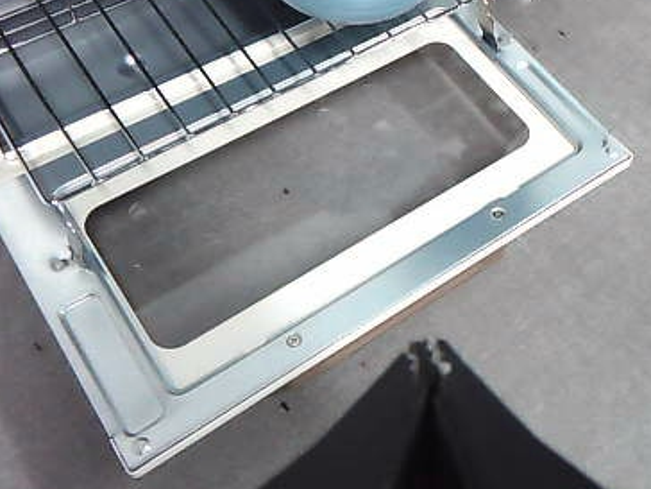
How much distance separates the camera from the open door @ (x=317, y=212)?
456 mm
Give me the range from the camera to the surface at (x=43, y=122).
417 mm
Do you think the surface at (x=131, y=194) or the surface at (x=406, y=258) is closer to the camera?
The surface at (x=406, y=258)
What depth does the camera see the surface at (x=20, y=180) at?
420 mm
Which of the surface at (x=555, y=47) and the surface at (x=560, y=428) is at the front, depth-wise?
The surface at (x=560, y=428)
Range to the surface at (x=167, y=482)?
391 mm
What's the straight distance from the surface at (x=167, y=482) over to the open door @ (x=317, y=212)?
157 mm
